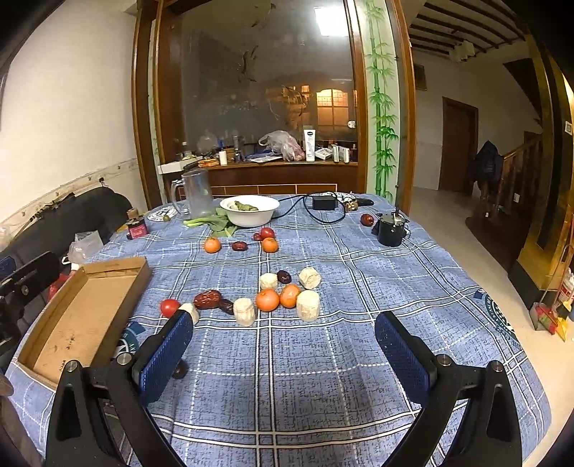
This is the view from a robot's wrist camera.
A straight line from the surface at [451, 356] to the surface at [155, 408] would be 349 mm long.
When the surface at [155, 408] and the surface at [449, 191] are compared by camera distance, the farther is the surface at [449, 191].
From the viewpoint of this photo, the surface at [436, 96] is 2780 mm away.
